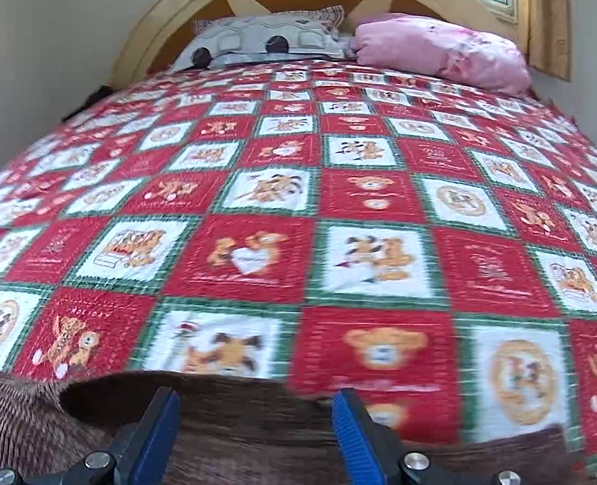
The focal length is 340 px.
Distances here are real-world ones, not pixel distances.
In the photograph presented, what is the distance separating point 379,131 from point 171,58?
127.6 centimetres

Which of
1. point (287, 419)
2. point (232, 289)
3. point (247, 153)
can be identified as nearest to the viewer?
point (287, 419)

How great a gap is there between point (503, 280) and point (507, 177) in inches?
7.79

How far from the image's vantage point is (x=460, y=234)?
0.252m

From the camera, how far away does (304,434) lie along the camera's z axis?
4.81 inches

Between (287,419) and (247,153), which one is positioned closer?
(287,419)

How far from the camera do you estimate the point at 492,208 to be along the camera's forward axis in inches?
11.28

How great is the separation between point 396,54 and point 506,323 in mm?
922

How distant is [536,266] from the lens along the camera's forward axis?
225 mm

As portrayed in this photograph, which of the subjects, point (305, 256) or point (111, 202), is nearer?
point (305, 256)

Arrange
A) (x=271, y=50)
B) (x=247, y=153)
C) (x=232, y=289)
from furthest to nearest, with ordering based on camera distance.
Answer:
(x=271, y=50), (x=247, y=153), (x=232, y=289)

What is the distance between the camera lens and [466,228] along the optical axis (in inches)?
10.21

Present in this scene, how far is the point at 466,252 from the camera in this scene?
235mm

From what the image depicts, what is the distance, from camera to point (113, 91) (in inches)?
54.19

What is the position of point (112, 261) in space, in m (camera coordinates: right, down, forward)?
(-0.142, 0.010, 0.230)

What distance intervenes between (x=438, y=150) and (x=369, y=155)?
98 millimetres

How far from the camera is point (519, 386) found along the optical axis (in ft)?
0.478

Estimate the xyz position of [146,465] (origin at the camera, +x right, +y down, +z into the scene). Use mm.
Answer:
(-37, 54, 63)

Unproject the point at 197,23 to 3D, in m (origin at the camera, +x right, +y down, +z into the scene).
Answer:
(-0.380, -0.965, 1.175)

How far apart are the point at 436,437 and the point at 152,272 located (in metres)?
0.204

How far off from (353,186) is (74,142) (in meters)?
0.583

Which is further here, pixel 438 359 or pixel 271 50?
pixel 271 50

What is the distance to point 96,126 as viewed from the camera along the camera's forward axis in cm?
62.1
